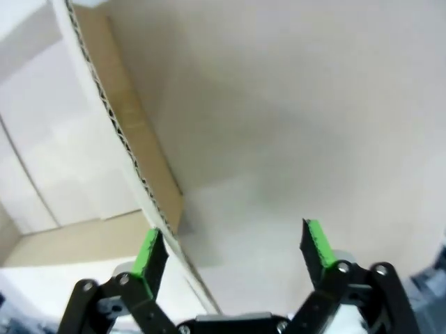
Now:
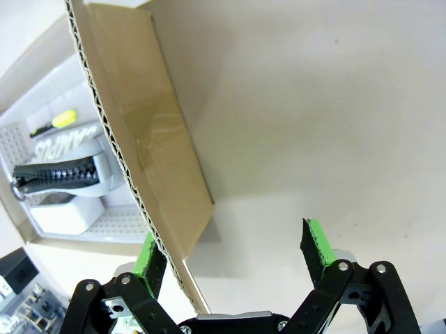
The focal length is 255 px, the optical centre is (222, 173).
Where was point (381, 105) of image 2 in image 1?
[333, 83]
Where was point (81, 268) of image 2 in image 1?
[60, 283]
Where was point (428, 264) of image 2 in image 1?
[395, 224]
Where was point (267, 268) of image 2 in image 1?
[242, 251]
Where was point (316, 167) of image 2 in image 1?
[277, 147]
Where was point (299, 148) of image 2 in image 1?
[260, 131]
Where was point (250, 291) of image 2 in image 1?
[228, 277]
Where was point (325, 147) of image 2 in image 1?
[284, 127]
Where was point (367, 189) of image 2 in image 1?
[327, 161]
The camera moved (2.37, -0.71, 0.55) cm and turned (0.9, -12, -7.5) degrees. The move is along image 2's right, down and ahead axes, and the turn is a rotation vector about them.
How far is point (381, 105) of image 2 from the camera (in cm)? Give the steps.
In image 1: (333, 83)
Lens distortion: too large to triangulate
Depth ≈ 21.1 cm
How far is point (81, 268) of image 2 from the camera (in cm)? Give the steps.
In image 1: (60, 283)
Lens distortion: too large to triangulate
Depth ≈ 31.1 cm
